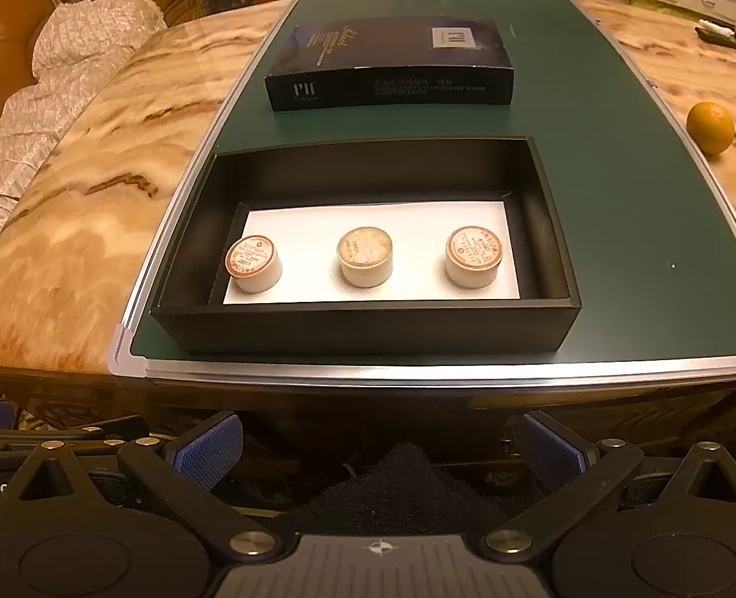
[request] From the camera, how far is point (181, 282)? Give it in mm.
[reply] It's about 299 millimetres away.
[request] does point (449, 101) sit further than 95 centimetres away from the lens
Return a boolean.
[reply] false
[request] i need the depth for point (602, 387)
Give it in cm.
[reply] Depth: 26.8 centimetres.
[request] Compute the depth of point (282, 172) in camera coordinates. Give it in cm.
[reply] 36.7 centimetres from the camera.
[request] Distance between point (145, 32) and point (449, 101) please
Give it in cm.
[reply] Close to 128.4 centimetres.
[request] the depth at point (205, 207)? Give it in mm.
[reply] It's roughly 335 millimetres from the lens.
